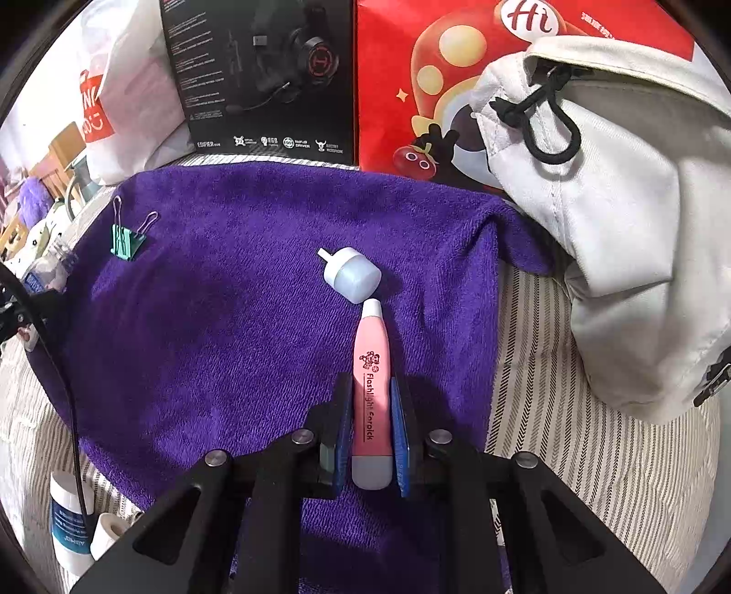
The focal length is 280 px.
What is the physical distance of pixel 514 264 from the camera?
0.17m

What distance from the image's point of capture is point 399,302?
148mm

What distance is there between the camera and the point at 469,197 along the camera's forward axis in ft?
0.47

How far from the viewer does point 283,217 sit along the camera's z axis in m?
0.18

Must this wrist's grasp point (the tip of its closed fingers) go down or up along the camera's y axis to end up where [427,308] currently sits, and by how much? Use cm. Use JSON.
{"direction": "up", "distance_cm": 3.8}

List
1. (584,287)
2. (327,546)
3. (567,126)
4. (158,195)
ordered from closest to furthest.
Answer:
(567,126), (327,546), (584,287), (158,195)

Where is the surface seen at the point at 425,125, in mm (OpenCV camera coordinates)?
(36, -122, 154)

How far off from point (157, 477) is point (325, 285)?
0.481 ft

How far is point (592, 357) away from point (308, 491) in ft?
0.50

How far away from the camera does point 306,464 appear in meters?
0.07

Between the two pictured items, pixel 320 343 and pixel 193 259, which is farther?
pixel 193 259

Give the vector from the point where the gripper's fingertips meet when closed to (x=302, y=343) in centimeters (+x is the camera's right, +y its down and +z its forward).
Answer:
(-3.6, -2.0, 0.8)

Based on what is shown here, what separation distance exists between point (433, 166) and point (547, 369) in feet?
0.50

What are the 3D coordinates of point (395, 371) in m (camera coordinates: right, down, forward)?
(0.012, 0.028, 0.129)

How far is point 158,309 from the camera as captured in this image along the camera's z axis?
0.15m

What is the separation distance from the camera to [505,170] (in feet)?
0.35

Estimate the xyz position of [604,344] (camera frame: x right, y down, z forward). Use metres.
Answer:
(0.121, 0.018, 0.108)

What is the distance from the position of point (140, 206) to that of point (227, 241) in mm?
133

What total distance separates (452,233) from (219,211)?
172 millimetres

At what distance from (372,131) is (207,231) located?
0.14m

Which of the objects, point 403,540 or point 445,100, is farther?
point 445,100

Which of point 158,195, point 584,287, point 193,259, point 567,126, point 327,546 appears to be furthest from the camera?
point 158,195

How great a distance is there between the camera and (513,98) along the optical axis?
8.2 centimetres

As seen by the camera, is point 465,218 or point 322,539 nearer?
point 322,539

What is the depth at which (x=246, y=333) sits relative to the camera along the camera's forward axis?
0.458 feet

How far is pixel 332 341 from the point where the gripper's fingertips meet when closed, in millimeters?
31

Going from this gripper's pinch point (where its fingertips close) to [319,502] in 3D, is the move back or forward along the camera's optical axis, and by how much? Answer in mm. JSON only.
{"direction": "back", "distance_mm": 30}
